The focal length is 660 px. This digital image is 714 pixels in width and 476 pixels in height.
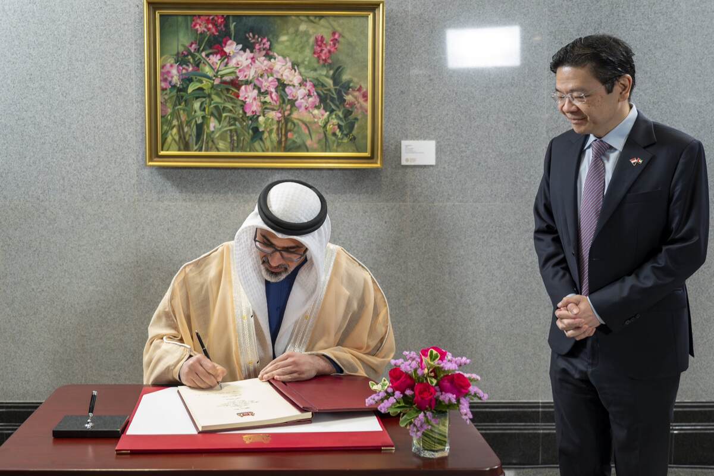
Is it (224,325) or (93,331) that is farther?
(93,331)

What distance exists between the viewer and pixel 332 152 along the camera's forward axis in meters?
3.20

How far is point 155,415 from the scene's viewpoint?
175cm

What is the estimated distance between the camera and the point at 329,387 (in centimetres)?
194

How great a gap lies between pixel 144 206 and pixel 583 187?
6.78 feet

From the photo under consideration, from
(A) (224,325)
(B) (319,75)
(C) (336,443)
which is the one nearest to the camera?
(C) (336,443)

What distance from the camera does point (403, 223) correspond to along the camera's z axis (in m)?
3.29

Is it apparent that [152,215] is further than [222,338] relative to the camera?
Yes

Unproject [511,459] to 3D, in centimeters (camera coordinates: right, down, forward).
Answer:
(80, 114, 340)

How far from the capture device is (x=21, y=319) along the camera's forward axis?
10.8ft

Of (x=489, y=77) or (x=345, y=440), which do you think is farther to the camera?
(x=489, y=77)

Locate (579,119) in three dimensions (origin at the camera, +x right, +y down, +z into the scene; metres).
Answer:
(0.77, -0.41, 2.28)

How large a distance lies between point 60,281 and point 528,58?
256cm

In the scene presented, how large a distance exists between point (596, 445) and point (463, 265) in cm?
117

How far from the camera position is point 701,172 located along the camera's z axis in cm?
220

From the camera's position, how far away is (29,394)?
3.33m

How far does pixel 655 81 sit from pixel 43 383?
11.1 ft

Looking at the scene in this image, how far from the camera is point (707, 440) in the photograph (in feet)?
11.1

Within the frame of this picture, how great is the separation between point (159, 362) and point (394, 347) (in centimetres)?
80

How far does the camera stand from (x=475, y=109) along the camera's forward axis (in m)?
3.24

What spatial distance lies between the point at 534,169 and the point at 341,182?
0.96 meters

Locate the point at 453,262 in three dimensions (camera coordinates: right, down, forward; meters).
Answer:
(0.48, 0.12, 3.31)

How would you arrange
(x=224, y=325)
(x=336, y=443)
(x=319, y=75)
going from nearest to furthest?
(x=336, y=443) → (x=224, y=325) → (x=319, y=75)
